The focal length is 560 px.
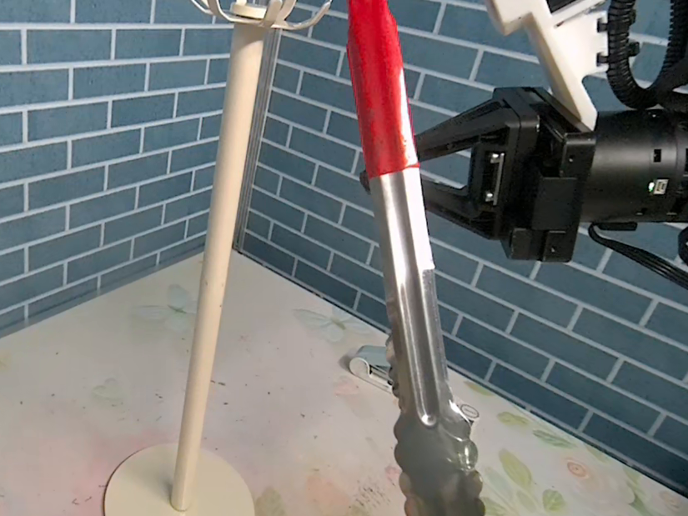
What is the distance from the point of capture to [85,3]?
583mm

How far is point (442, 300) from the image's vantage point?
897 millimetres

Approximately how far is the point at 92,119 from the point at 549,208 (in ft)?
1.816

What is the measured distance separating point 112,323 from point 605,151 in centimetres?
57.2

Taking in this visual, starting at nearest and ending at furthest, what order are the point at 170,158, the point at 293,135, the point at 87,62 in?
1. the point at 87,62
2. the point at 170,158
3. the point at 293,135

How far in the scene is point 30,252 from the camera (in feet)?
2.109

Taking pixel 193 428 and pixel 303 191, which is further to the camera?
pixel 303 191

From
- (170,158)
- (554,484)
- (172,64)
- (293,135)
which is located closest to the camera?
(554,484)

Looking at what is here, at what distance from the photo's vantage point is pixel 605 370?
0.824 meters

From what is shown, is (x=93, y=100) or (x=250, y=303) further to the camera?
(x=250, y=303)

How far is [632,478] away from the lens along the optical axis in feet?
2.452

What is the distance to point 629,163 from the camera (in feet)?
1.029

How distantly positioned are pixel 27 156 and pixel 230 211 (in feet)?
1.271

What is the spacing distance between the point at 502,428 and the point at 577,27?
0.545 meters

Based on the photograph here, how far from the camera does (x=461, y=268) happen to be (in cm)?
87.2

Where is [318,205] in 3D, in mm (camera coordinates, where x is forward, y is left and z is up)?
(947, 51, 80)

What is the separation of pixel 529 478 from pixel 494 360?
216mm

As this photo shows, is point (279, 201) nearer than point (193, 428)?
No

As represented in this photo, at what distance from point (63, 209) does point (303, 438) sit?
40.1 centimetres

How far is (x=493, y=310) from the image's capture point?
0.869 metres

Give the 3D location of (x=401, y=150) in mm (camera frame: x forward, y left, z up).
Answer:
(308, -26, 52)

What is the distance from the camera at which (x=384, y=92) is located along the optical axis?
303 millimetres

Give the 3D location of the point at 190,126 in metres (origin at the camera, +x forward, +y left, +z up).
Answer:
(0.830, 0.240, 0.189)
